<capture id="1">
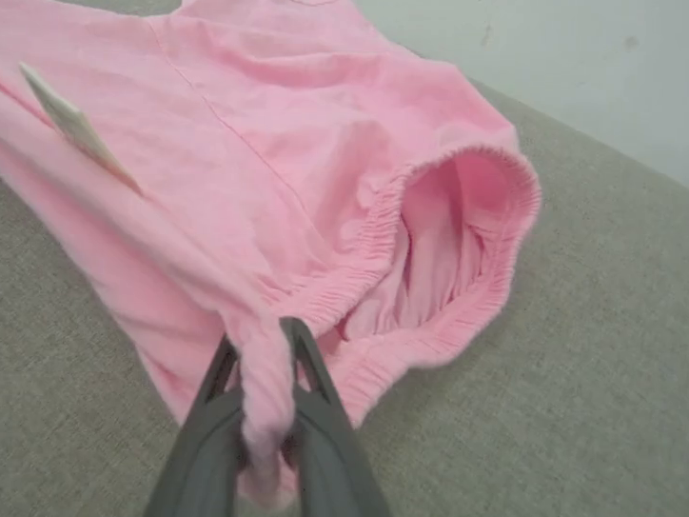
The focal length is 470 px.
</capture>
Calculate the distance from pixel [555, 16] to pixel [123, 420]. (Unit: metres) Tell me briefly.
The distance of pixel [555, 16] from pixel [123, 420] is about 0.521 metres.
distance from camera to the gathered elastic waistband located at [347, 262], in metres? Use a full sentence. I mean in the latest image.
The z-distance from the camera to the gathered elastic waistband located at [347, 262] is 0.186 metres.
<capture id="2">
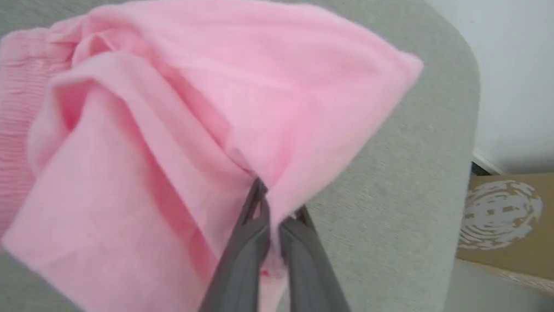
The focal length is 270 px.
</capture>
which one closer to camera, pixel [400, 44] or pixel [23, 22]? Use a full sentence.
Of pixel [400, 44] and pixel [23, 22], nearest the camera position is pixel [23, 22].
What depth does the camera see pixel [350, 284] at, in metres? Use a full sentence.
Judging by eye, pixel [350, 284] is 0.210 metres from the camera.
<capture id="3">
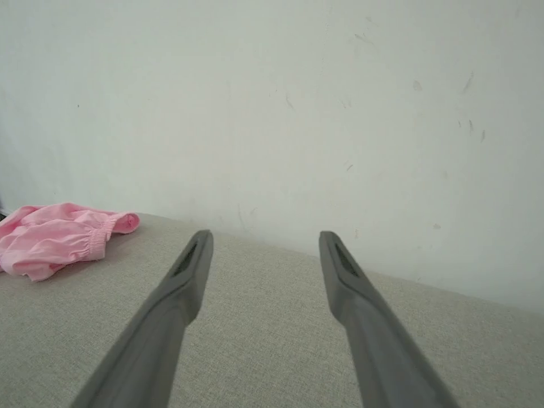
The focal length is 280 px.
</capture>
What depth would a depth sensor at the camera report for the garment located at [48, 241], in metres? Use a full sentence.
Measured from the camera, the garment located at [48, 241] is 0.377 metres away.
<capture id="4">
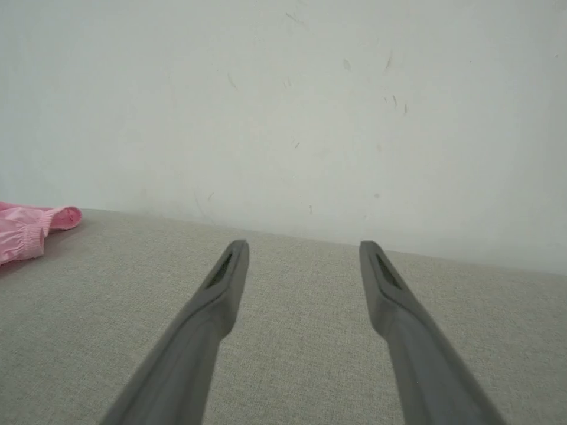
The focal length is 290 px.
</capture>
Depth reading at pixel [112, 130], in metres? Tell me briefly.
Along the camera's viewing axis, pixel [112, 130] is 0.669 metres out.
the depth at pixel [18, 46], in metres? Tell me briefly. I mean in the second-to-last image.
The range from the camera to pixel [18, 46] is 0.805 metres.
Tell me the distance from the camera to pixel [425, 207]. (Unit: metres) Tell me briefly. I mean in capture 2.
Measured from the camera, pixel [425, 207] is 0.250 metres away.
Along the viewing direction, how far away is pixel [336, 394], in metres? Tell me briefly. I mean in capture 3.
The picture puts pixel [336, 394] at a depth of 0.236 metres.
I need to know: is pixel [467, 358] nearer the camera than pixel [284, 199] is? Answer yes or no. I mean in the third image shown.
yes
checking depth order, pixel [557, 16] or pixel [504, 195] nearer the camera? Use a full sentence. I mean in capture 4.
Looking at pixel [557, 16] and pixel [504, 195], the camera sits closer to pixel [557, 16].
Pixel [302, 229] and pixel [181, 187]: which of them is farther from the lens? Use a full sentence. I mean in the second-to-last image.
Seen from the camera, of pixel [302, 229] and pixel [181, 187] the further one is pixel [181, 187].
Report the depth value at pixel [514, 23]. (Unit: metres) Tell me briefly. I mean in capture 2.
The depth at pixel [514, 23] is 0.402 metres.
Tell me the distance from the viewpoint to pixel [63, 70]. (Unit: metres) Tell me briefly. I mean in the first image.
The camera sees pixel [63, 70] at a depth of 0.224 metres.
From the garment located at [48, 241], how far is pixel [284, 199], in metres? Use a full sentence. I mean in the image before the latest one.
The segment joining the garment located at [48, 241] and pixel [284, 199] has a length of 0.401 metres.
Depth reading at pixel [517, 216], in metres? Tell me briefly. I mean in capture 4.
Pixel [517, 216] is at a depth of 0.461 metres.
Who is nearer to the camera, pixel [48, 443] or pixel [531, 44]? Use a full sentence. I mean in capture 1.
Looking at pixel [48, 443] and pixel [531, 44], the camera sits closer to pixel [48, 443].
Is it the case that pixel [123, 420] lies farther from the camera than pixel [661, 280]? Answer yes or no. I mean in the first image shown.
no
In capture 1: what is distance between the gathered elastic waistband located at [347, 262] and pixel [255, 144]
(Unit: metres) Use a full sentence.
The segment joining the gathered elastic waistband located at [347, 262] and pixel [255, 144] has a length of 0.079 metres.
